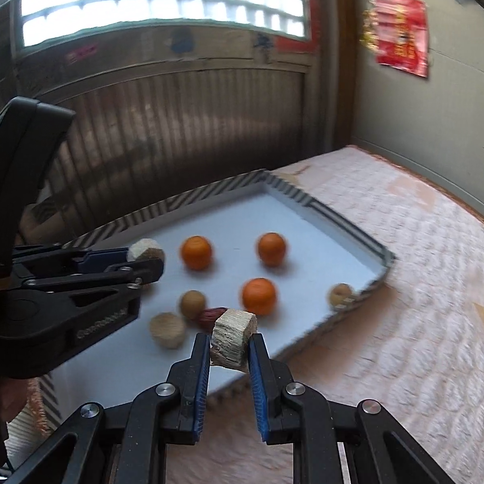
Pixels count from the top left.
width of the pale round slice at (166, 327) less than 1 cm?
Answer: No.
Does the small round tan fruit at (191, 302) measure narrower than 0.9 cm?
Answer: No.
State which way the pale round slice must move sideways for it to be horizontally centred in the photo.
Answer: Right.
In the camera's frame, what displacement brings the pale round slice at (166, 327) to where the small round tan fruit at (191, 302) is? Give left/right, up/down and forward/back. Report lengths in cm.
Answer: Right 1.9 cm / up 1.9 cm / forward 1.0 cm.
